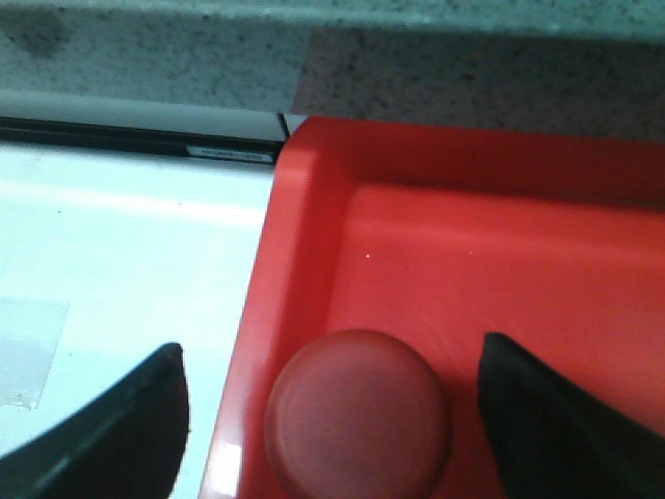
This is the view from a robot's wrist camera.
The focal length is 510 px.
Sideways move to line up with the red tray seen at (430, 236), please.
Close to 3.5 centimeters to the right.
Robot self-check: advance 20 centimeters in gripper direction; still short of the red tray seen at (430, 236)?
No.
